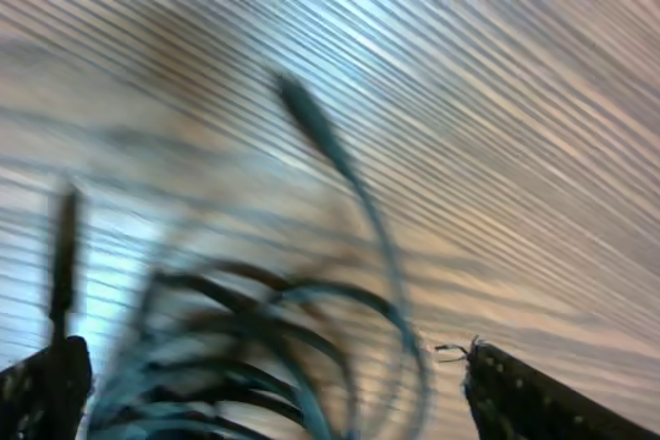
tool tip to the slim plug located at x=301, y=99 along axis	3 in
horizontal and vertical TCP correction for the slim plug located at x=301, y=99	right: 0 in, up: 2 in
